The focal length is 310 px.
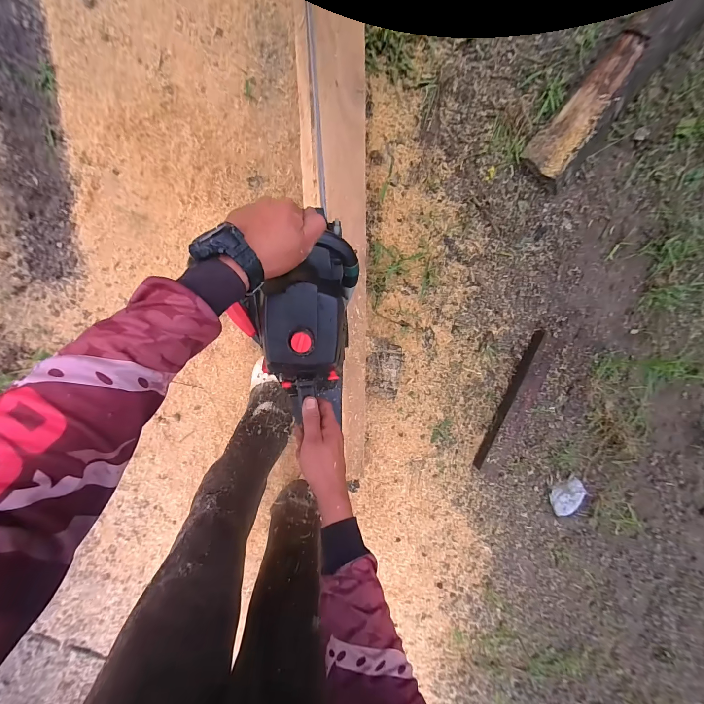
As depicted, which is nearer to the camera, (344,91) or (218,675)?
(218,675)

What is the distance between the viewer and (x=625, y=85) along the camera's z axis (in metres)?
0.843

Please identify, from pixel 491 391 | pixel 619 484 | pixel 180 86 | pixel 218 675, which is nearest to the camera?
pixel 218 675

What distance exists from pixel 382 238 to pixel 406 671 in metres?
0.880

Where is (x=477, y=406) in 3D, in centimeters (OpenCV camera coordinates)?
(44.6, 19.4, 110.7)

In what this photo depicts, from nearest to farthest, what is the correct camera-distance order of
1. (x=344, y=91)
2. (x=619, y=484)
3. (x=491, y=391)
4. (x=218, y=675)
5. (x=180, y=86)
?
1. (x=218, y=675)
2. (x=344, y=91)
3. (x=180, y=86)
4. (x=491, y=391)
5. (x=619, y=484)

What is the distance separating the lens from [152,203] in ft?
2.716

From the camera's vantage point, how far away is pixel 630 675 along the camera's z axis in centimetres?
166.3

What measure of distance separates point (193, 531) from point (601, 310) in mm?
1305

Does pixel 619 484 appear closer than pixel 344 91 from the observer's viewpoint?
No

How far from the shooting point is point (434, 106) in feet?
2.814

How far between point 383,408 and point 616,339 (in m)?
0.864

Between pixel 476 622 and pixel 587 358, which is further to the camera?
pixel 476 622

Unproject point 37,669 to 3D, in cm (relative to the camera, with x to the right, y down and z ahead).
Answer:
(-118.3, 119.2, 117.6)

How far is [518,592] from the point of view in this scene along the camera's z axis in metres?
1.312

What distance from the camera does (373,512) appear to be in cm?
112.2

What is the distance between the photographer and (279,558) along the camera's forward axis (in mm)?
623

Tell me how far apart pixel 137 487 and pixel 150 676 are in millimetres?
849

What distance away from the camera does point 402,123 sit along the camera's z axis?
33.93 inches

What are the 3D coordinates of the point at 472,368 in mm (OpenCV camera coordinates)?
(408, 54, 1063)

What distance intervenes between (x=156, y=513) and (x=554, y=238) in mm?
1566

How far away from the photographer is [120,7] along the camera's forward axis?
2.460ft

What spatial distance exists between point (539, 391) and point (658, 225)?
2.139 feet
